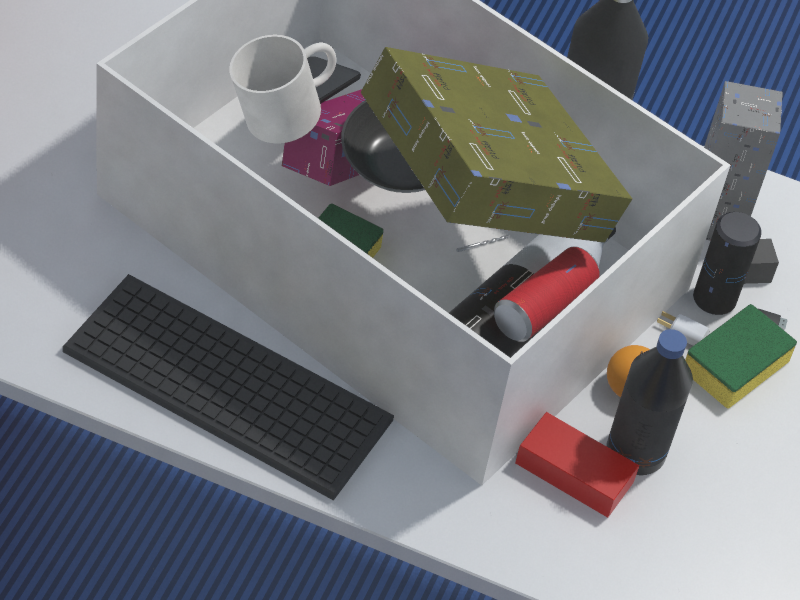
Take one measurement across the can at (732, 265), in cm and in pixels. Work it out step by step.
True size ≈ 5.2 cm
Opposite edges: (705, 256), (748, 270)
Size in the image = √((748 − 705)² + (270 − 256)²) = 45 px
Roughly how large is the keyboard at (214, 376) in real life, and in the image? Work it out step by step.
True size ≈ 35.7 cm
Opposite edges: (95, 311), (364, 458)
Size in the image = √((364 − 95)² + (458 − 311)²) = 307 px
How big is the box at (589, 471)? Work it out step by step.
True size ≈ 12.4 cm
Opposite edges: (528, 435), (625, 492)
Size in the image = √((625 − 528)² + (492 − 435)²) = 113 px
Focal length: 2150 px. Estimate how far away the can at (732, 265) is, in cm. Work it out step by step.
Depth = focal length × true size ÷ size in the image = 2150 × 5.2 ÷ 45 = 248.4 cm
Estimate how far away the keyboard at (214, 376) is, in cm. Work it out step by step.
Depth = focal length × true size ÷ size in the image = 2150 × 35.7 ÷ 307 = 250.0 cm
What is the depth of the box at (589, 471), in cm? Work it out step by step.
Depth = focal length × true size ÷ size in the image = 2150 × 12.4 ÷ 113 = 235.9 cm
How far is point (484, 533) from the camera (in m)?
2.33
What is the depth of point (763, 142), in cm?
249.7
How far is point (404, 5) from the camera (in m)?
2.63
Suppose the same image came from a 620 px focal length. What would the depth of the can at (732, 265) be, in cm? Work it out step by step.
Depth = focal length × true size ÷ size in the image = 620 × 5.2 ÷ 45 = 71.6 cm
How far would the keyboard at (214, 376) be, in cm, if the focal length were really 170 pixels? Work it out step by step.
Depth = focal length × true size ÷ size in the image = 170 × 35.7 ÷ 307 = 19.8 cm
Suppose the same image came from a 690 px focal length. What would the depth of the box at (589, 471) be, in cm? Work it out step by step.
Depth = focal length × true size ÷ size in the image = 690 × 12.4 ÷ 113 = 75.7 cm
